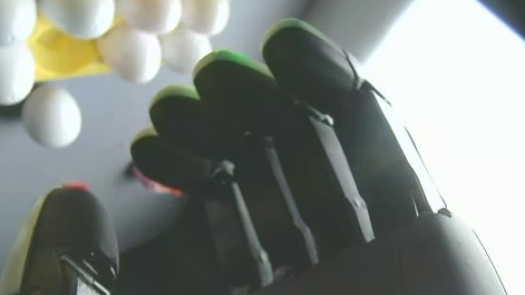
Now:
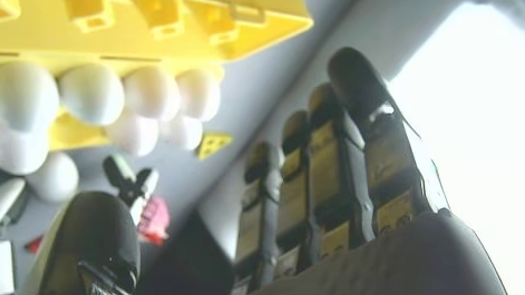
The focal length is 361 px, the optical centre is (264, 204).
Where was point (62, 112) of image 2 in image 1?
[46, 28]
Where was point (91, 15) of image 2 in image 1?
out of view
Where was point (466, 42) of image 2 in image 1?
out of view
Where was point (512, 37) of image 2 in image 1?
out of view
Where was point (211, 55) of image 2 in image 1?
out of view
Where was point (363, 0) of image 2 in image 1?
out of view
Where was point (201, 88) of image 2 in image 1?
out of view
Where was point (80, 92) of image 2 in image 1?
out of view
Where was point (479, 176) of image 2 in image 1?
out of view
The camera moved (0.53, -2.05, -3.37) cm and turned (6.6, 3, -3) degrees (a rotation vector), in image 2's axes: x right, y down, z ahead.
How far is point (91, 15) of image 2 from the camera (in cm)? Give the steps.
Match in image 1: out of view, so can't triangulate
Depth by eye ≈ 16.2 cm
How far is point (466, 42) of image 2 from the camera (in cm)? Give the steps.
Match in image 1: out of view, so can't triangulate
Depth by eye ≈ 31.3 cm
